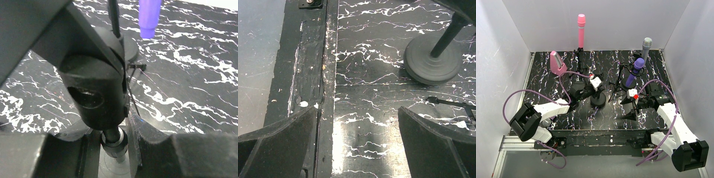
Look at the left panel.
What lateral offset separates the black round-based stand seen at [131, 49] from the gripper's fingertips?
Right 1.7 inches
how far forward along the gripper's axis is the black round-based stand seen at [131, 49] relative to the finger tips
10.6 inches
